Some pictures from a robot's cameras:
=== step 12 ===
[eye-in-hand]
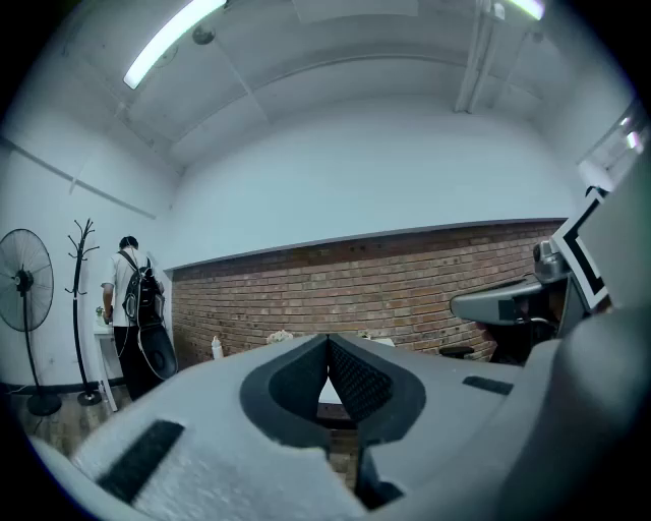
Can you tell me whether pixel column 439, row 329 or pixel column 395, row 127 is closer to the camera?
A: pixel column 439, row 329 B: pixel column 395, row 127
A

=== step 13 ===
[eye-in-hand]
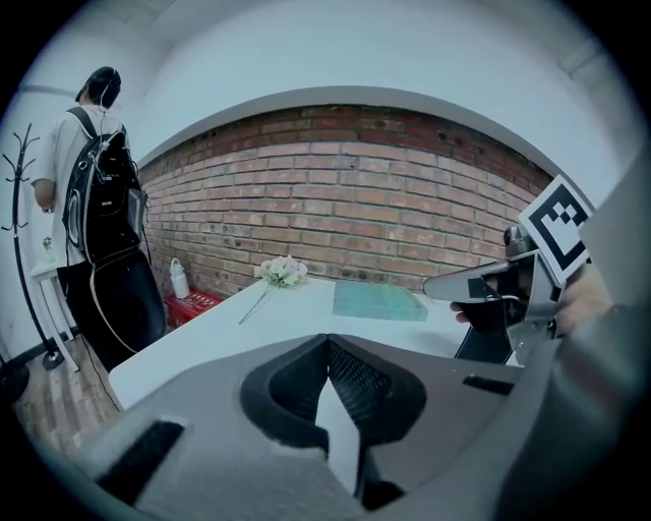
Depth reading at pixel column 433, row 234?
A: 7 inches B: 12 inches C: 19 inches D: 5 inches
C

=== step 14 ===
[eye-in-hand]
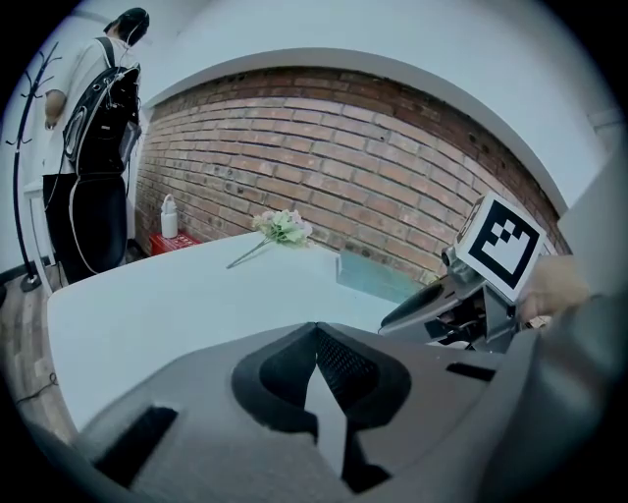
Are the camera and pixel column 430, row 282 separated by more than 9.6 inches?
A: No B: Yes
B

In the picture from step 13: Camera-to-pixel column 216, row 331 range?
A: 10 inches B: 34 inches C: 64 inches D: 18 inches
A

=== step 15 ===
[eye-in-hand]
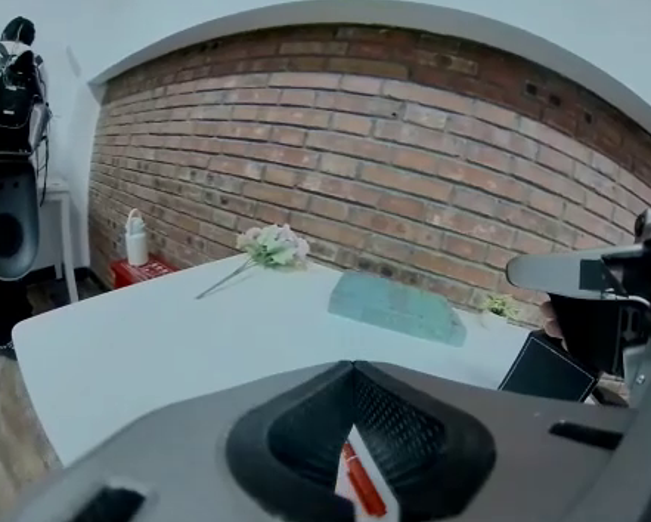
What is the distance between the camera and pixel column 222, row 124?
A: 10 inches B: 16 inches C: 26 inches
C

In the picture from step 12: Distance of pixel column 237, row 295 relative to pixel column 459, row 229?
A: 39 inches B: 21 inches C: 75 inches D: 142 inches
C

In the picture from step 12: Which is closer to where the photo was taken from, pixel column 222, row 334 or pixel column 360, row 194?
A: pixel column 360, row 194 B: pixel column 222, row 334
A

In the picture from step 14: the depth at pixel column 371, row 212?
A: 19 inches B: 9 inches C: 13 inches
A

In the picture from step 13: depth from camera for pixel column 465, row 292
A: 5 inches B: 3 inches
A

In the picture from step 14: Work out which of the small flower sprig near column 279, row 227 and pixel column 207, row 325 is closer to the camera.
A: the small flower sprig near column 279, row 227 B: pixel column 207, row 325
B

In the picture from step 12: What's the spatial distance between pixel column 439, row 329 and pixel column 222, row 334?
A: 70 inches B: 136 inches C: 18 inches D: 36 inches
A

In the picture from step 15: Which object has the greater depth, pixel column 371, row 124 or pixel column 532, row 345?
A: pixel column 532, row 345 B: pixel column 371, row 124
B

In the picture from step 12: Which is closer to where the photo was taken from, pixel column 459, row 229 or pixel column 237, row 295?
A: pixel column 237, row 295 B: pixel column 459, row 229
B

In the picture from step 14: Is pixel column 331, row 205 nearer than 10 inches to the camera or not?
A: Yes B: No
B

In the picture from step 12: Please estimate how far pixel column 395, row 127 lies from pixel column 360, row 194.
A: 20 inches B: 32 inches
B

